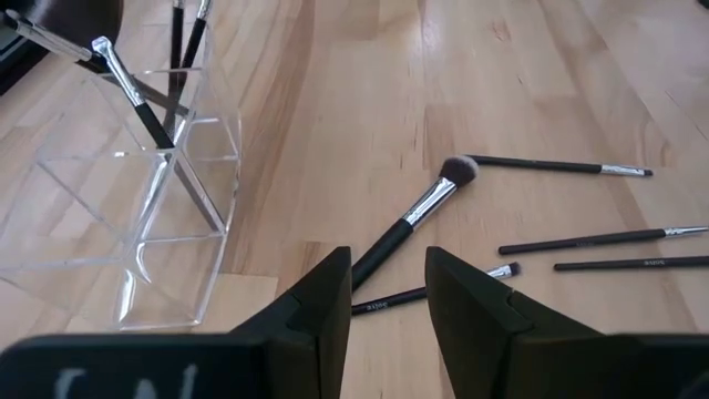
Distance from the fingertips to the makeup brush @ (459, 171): 14.8 centimetres.
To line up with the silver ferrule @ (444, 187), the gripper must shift right.
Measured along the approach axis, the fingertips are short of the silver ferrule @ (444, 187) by 12.9 centimetres.
